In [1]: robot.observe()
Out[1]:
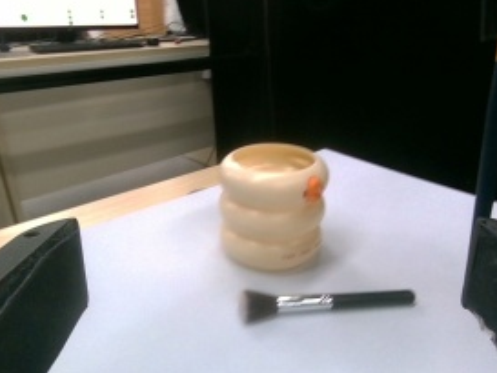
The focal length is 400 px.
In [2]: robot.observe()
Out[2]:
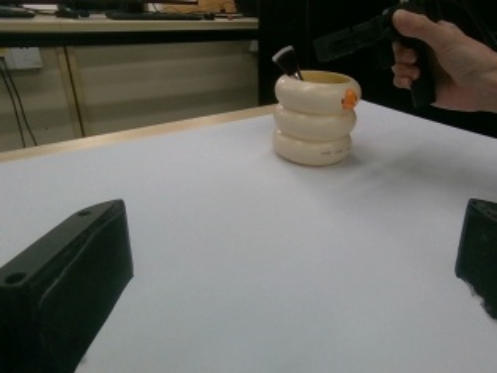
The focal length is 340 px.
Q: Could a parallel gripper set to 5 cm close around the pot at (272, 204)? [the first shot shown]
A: nope
